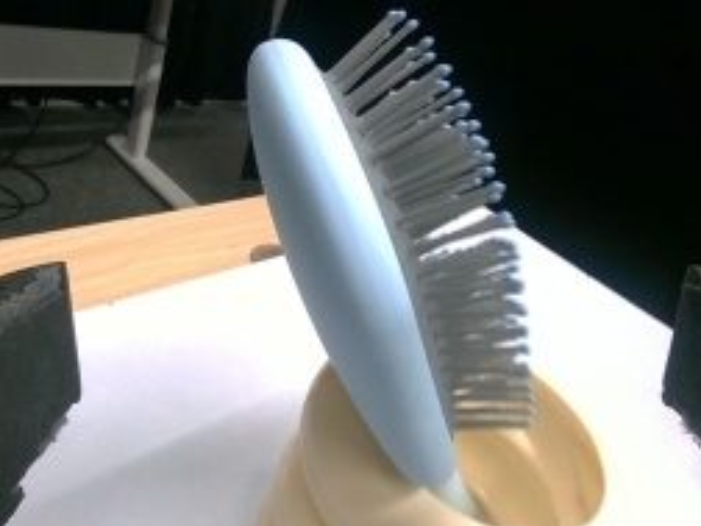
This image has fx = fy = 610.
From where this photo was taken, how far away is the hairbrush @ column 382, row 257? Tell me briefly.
Estimated at 10.7 cm.
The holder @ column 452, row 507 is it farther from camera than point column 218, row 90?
no
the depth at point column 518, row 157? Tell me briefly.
About 131.8 cm.
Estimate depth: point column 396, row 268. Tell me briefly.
Roughly 11.0 cm from the viewpoint.
